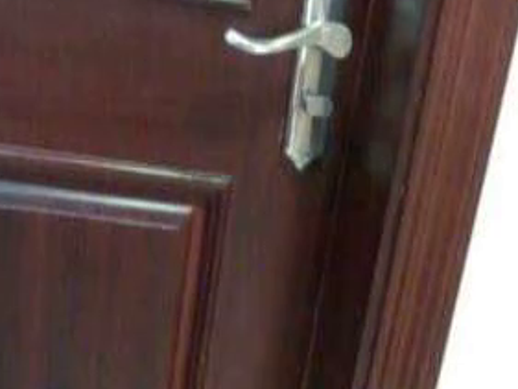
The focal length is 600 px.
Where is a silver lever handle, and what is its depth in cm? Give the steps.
Position in the image: (330, 37)
Opposite edges: (225, 34), (351, 40)
Apparent size = √((351 − 225)² + (40 − 34)²) = 126 px
True size ≈ 11.8 cm
Distance = focal length × true size ÷ apparent size = 600 × 11.8 ÷ 126 = 56.2 cm
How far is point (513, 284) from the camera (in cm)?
60.8
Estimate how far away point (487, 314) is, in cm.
61.1
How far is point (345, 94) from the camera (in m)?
0.616
